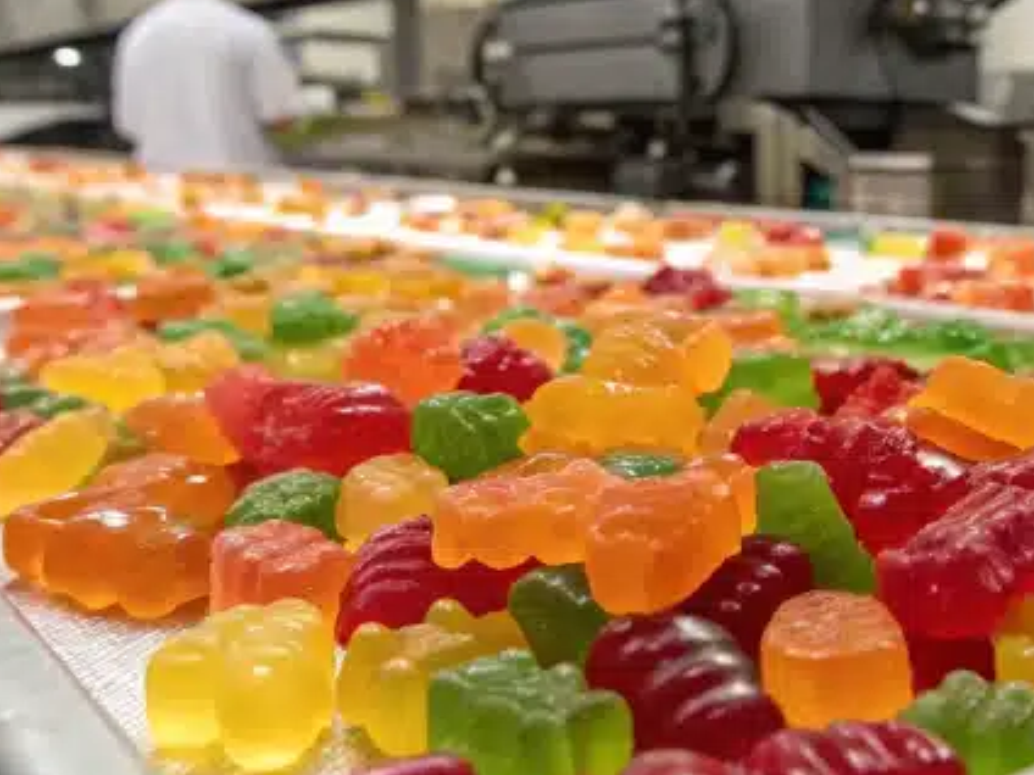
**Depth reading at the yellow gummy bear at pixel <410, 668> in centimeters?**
About 17.2 cm.

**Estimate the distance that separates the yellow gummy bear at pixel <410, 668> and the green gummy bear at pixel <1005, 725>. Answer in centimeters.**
About 5.3 cm.

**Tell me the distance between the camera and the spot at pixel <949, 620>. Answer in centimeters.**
About 18.1 cm.

